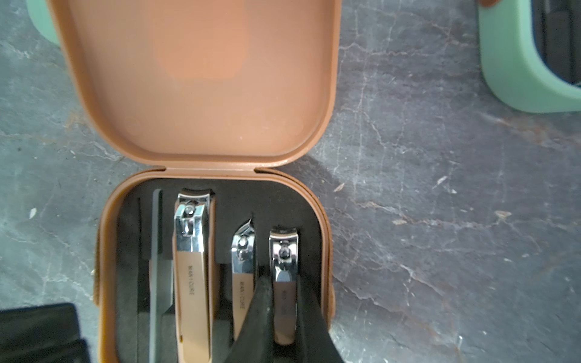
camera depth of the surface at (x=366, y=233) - 10.4 centimetres
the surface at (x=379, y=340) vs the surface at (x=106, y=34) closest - The surface at (x=106, y=34)
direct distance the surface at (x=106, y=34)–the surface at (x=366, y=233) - 14.0 centimetres
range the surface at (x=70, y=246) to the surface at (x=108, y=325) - 5.3 centimetres
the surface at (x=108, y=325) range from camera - 10.0 centimetres
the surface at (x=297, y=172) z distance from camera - 10.8 centimetres
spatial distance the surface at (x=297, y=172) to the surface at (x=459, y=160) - 8.0 centimetres
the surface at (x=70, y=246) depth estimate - 11.9 centimetres
